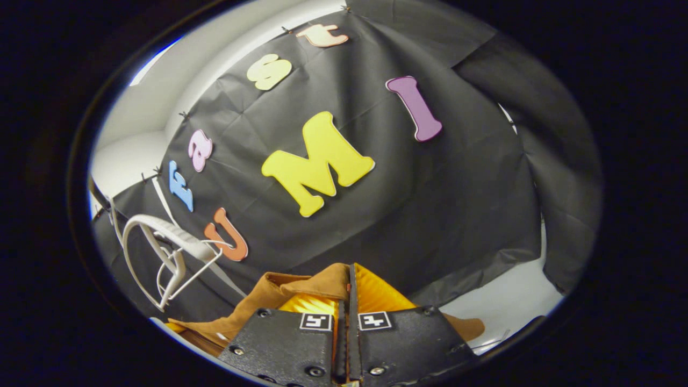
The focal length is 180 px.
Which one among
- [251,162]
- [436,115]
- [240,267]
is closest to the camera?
[436,115]

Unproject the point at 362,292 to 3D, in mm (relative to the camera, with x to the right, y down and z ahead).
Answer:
(10, 66, 91)

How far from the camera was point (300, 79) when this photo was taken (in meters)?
0.512

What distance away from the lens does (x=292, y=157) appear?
57.8 centimetres

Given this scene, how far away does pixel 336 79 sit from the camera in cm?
49.0

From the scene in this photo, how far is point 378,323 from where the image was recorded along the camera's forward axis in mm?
54

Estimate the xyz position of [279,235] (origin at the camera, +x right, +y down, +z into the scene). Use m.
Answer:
(-0.274, 0.174, 0.655)

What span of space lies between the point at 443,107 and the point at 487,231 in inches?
25.72

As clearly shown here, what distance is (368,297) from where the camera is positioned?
3.32 inches

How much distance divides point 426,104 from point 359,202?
478 mm

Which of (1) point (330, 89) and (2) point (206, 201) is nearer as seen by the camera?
(1) point (330, 89)

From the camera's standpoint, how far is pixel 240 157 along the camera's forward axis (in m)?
0.601

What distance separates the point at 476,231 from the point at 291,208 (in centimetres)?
81.1

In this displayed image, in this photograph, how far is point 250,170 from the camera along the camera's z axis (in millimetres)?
607

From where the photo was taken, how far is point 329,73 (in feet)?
1.602

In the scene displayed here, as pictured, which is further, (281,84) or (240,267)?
(240,267)

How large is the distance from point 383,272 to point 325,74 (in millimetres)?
968
